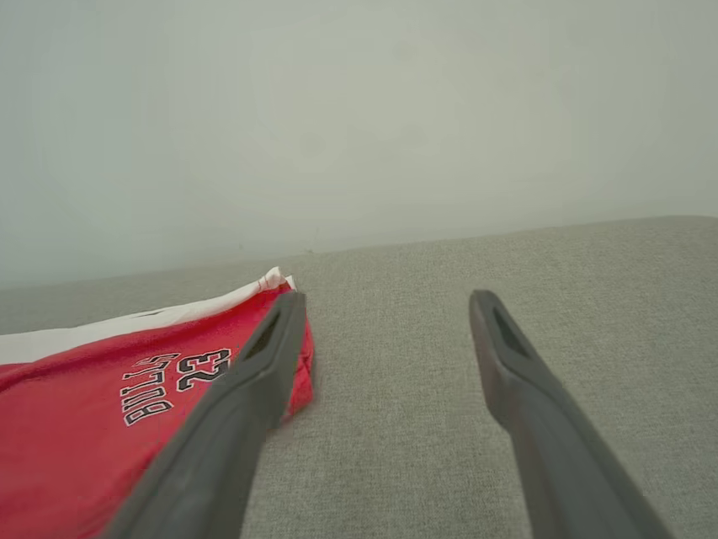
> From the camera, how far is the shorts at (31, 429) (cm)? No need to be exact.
I'd say 23 cm.
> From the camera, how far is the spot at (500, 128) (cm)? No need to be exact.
I'd say 44 cm.
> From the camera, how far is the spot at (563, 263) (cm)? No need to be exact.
I'd say 30 cm.
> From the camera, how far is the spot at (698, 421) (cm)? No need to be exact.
I'd say 19 cm.
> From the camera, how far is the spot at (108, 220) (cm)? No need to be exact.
I'd say 55 cm.
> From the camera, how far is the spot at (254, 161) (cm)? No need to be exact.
I'd say 49 cm.
